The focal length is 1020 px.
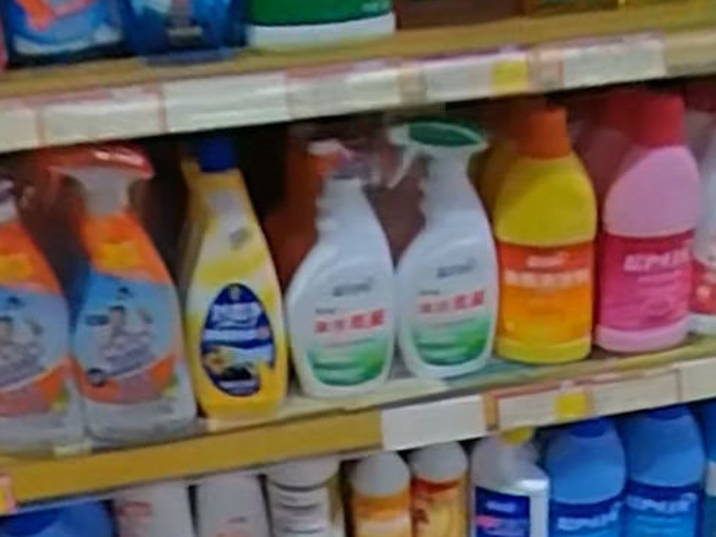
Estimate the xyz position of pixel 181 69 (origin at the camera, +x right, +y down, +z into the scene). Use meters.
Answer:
(-0.133, -0.151, 0.769)

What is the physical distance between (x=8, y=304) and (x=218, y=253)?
177 mm

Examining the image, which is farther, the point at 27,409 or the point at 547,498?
the point at 547,498

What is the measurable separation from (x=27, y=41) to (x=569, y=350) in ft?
1.852

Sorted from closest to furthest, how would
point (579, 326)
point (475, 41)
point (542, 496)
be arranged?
point (475, 41) → point (579, 326) → point (542, 496)

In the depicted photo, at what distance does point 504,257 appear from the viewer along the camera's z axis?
3.061 ft

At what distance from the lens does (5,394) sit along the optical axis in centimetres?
85.3

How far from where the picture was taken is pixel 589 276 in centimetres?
94.4

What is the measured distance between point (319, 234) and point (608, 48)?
289mm

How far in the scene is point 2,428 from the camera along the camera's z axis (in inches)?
34.51

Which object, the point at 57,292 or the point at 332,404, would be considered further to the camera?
the point at 332,404

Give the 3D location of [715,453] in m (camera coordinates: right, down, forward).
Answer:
(0.377, 0.195, 1.082)

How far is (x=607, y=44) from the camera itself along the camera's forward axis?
2.785ft

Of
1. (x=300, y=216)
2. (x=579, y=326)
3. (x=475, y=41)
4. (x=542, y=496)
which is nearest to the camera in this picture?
(x=475, y=41)

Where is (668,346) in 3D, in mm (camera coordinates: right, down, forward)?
(303, 76, 999)

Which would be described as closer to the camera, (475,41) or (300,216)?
(475,41)

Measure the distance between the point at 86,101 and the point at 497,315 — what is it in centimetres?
42.7

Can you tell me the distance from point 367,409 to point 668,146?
1.168 ft

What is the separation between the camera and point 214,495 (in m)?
0.995

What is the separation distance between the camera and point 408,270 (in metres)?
0.930

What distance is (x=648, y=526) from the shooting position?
1115mm

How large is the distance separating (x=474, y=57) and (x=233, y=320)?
30.1 cm

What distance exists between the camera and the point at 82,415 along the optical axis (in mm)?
887
